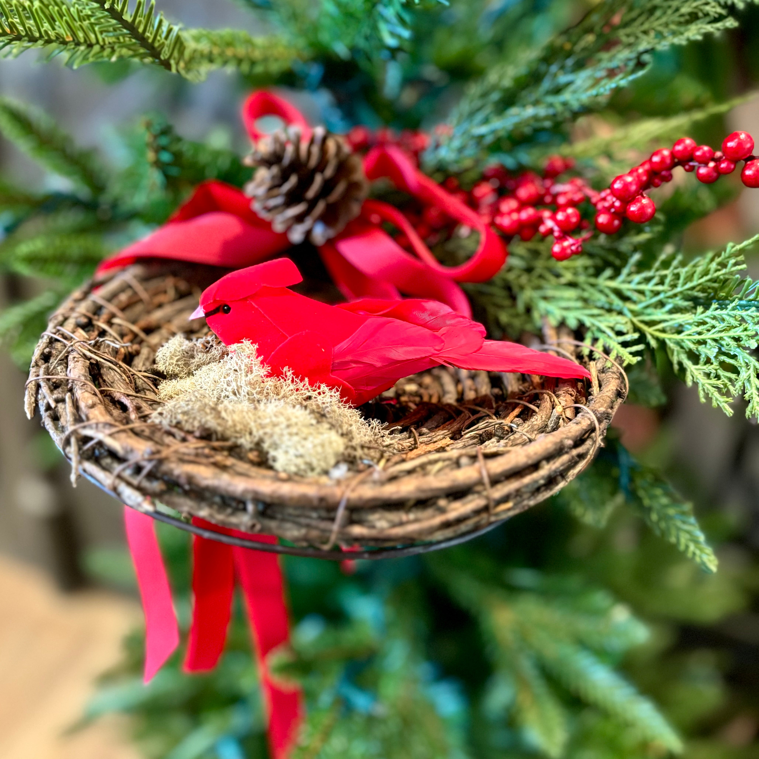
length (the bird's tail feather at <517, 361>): 46 mm
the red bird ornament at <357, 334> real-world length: 131 mm
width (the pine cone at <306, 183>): 46 mm
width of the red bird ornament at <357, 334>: 33 mm
